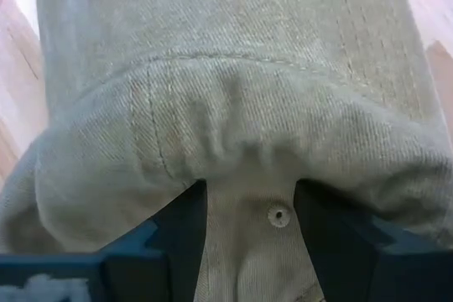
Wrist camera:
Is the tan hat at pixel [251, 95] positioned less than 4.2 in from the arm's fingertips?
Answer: Yes.
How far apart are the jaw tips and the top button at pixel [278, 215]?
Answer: The gap is 0.4 in.
